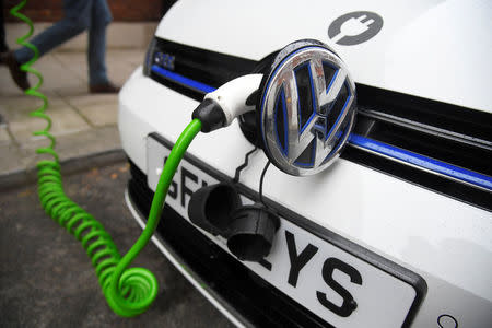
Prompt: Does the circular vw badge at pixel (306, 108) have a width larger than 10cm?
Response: Yes.

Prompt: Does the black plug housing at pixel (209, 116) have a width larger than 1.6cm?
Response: Yes.

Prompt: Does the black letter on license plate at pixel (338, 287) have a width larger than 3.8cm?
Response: Yes.

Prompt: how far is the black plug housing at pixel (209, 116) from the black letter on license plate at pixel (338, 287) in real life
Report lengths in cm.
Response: About 26.2cm.

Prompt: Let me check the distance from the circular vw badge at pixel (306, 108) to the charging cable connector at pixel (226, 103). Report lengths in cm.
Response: About 9.0cm.

